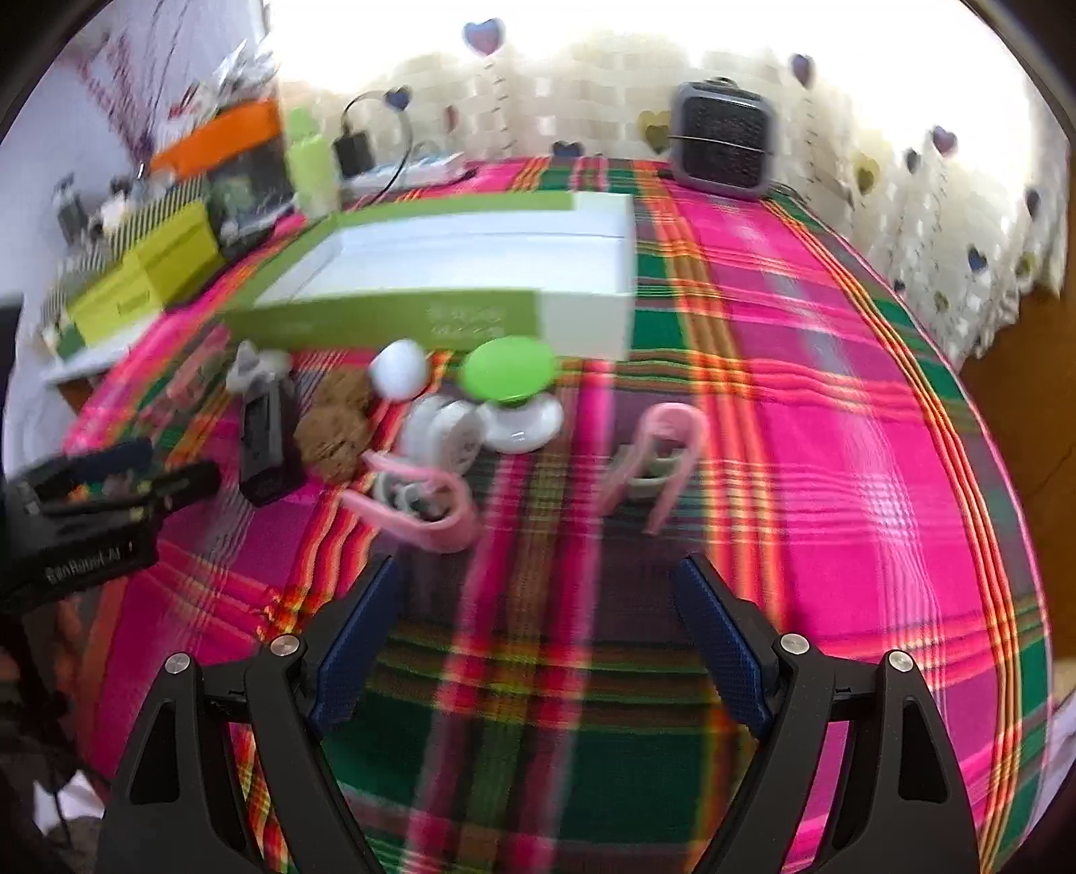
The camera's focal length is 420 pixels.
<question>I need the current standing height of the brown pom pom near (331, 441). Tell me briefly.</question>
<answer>It stands 28 mm high.</answer>
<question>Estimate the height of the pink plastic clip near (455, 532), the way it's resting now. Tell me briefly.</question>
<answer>Its top is 17 mm up.</answer>
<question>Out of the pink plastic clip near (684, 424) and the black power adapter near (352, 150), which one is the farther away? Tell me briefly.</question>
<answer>The more distant is the black power adapter.</answer>
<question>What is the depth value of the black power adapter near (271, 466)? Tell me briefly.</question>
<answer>The camera is 135 mm from the black power adapter near (271, 466).</answer>
